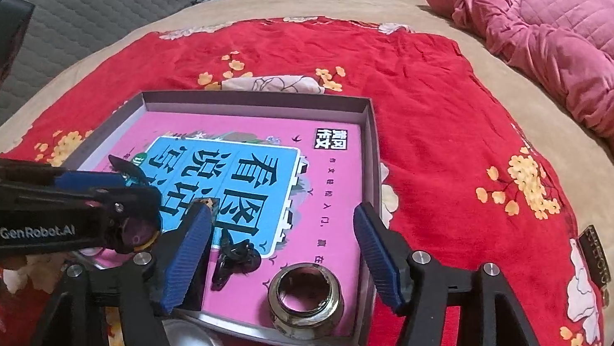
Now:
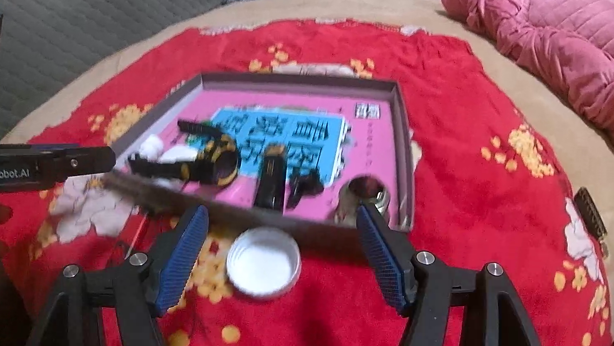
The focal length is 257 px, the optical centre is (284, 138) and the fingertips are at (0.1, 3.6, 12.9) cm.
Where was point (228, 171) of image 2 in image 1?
[147, 235]
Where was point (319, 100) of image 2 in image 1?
[273, 124]
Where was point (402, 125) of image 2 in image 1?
[372, 161]
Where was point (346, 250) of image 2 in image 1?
out of view
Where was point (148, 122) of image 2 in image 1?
[82, 154]
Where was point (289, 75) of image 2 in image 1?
[239, 93]
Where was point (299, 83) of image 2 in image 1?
[250, 104]
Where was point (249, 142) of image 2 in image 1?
[179, 188]
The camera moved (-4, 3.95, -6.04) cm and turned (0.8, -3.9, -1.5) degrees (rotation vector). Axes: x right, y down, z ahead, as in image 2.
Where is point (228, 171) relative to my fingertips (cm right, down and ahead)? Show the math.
Same point in image 1: (147, 235)
Lens distortion: too large to triangulate
Estimated depth ≈ 22.0 cm
Right of the camera = (x − centre x) × depth ÷ focal length = (228 − 284) × 22.0 ÷ 257 = -4.8 cm
Down from the camera = (y − centre y) × depth ÷ focal length = (171 − 138) × 22.0 ÷ 257 = 2.8 cm
From the fingertips = (right, down, depth) − fingertips = (-4.8, 2.8, 22.0) − (0.1, 3.6, 12.9) = (-4.9, -0.8, 9.1) cm
Between the fingers? no
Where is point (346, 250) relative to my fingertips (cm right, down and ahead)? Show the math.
Same point in image 1: out of view, so can't triangulate
Estimated depth ≈ 16.5 cm
Right of the camera ≈ 4.4 cm
Down from the camera ≈ 7.9 cm
From the fingertips = (right, down, depth) − fingertips = (4.4, 7.9, 16.5) − (0.1, 3.6, 12.9) = (4.3, 4.3, 3.6) cm
Between the fingers? no
